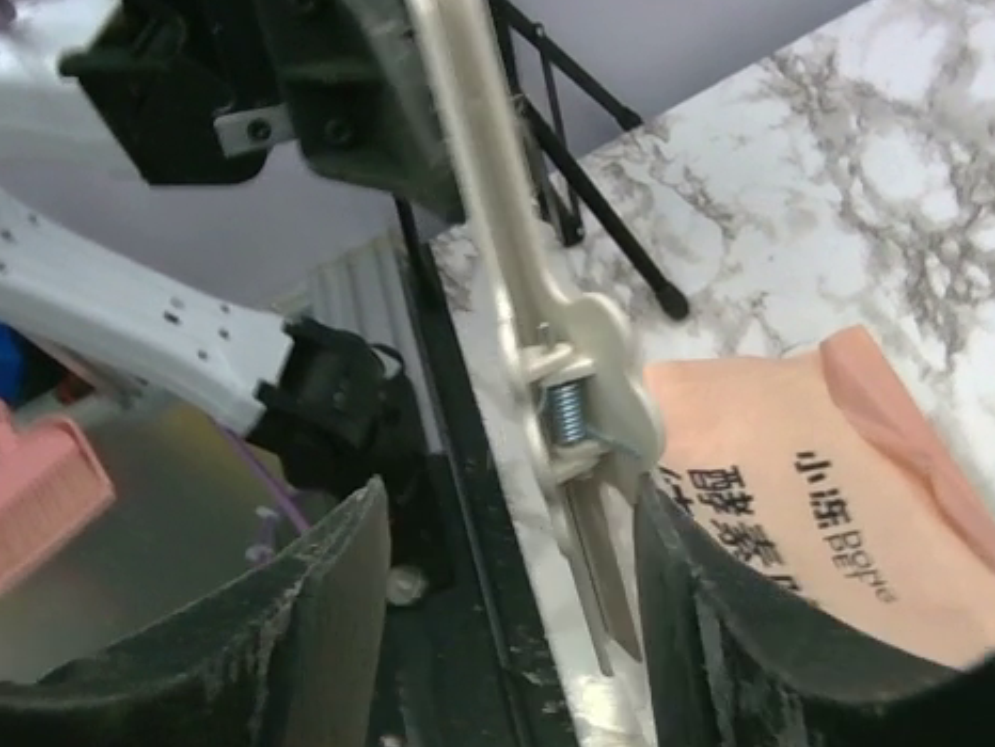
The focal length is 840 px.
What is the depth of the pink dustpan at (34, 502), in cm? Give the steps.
Real size: about 16.0 cm
Edge pixels: (20, 582), (51, 416)
Apparent size = sqrt((51 - 20)^2 + (582 - 416)^2) = 169 px
Distance from the camera = focal length * real size / apparent size = 840 * 16.0 / 169 = 79.5 cm
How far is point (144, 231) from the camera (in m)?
0.746
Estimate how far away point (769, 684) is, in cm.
6.7
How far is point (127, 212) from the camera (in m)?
0.729
